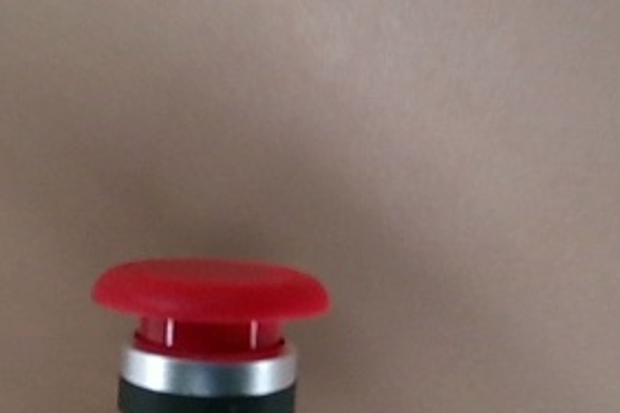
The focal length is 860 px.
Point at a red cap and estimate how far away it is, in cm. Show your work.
Location: (206, 308)
Edge pixels: (99, 302), (317, 315)
Apparent span = sqrt((317 - 99)^2 + (315 - 302)^2) = 218 px
Physical span ≈ 3.7 cm
Depth = focal length * physical span / apparent span = 860 * 3.7 / 218 = 14.6 cm
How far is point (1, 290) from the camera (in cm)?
29.3
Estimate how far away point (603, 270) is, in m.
0.28
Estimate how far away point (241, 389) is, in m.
0.14
